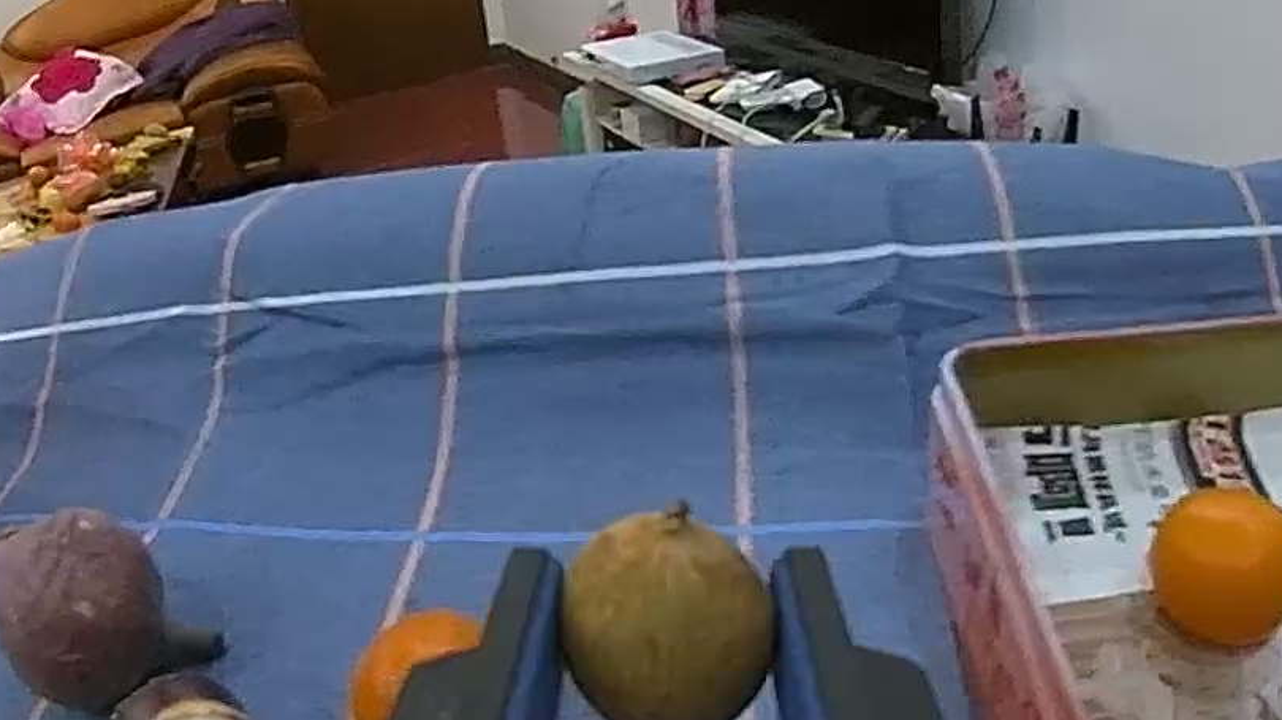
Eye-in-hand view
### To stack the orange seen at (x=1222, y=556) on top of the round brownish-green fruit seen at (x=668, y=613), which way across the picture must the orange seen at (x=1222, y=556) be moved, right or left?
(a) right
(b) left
(b)

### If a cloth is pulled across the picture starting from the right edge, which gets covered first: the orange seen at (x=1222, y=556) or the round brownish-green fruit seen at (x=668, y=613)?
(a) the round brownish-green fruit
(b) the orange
(b)

